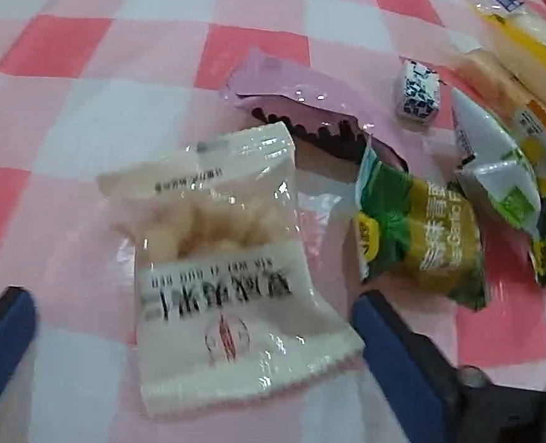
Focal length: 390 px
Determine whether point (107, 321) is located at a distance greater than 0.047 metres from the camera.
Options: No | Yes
Yes
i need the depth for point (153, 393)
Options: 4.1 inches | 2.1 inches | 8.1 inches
4.1 inches
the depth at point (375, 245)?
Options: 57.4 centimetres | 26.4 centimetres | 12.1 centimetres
12.1 centimetres
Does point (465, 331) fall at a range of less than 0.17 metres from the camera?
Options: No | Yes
Yes
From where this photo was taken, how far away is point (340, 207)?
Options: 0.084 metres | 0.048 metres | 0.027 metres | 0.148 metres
0.148 metres
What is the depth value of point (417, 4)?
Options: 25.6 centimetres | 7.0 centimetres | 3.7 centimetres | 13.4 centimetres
25.6 centimetres
